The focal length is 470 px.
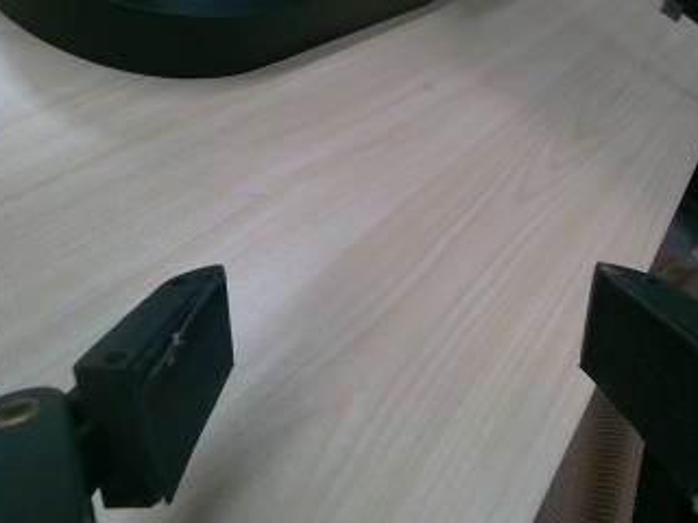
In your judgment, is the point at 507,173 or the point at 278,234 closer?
the point at 278,234

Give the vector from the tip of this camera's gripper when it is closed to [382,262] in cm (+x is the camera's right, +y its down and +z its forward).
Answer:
(0.0, -0.6, 7.2)

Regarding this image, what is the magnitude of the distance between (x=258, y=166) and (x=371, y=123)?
6.6 cm

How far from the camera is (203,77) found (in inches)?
8.16

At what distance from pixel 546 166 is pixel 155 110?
7.70 inches

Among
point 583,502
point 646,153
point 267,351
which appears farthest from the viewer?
point 646,153

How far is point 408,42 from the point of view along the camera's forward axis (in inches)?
10.90

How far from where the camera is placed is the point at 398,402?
15.5 cm

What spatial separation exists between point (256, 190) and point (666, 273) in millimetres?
300

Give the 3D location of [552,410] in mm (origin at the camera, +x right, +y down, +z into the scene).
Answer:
(75, 55, 172)

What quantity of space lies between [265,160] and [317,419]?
0.105 meters

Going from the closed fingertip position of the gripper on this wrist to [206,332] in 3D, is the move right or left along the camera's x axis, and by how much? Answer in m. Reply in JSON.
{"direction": "left", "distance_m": 0.039}

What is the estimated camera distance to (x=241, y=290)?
0.159 meters

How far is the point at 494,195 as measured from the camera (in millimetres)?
227

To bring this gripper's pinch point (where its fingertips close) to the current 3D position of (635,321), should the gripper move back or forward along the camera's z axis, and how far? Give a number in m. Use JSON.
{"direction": "back", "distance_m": 0.033}

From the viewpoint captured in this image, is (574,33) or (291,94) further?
(574,33)

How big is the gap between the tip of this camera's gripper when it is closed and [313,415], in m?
0.057

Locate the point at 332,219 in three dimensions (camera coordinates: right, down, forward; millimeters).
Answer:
(-6, -17, 188)

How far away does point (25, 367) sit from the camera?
0.420ft

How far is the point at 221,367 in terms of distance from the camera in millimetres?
93

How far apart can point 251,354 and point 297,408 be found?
2.2 centimetres

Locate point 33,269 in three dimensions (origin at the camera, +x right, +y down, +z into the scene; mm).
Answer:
(-94, 2, 142)

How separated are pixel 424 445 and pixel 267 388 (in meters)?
0.053

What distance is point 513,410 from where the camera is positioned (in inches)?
6.56

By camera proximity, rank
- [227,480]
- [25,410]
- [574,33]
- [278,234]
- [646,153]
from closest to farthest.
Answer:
[25,410] < [227,480] < [278,234] < [646,153] < [574,33]

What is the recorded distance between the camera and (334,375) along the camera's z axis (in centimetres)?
15.3

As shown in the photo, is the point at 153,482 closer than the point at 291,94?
Yes
